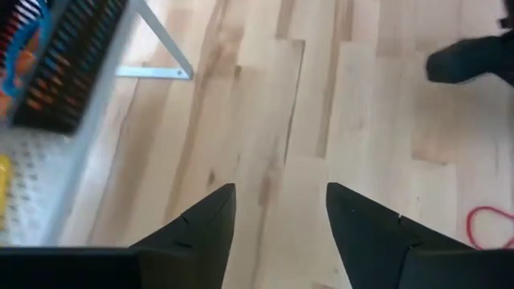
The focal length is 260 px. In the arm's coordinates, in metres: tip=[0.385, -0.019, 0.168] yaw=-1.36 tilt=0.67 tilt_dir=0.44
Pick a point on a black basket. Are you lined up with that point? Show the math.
Black basket: at (52, 99)
Spot straight below the gripper: (300, 214)
Error right in the picture ≈ -0.147 m
Error up in the picture ≈ 0.065 m
Picture right, in the arm's axes = (cos(yaw), sin(yaw)) = (cos(-1.36), sin(-1.36)) = (0.209, -0.978)
Picture up, in the arm's axes = (-sin(yaw), cos(yaw)) = (0.978, 0.209)
Move = error right × picture right + error up × picture up = -0.147 × (0.209, -0.978) + 0.065 × (0.978, 0.209) = (0.033, 0.157) m
Goal = tip + move = (0.385, -0.019) + (0.033, 0.157) = (0.418, 0.138) m
Length of the move = √(0.033² + 0.157²) = 0.160 m
Lined up (within 0.02 m)? 0.160 ≥ 0.02, so no
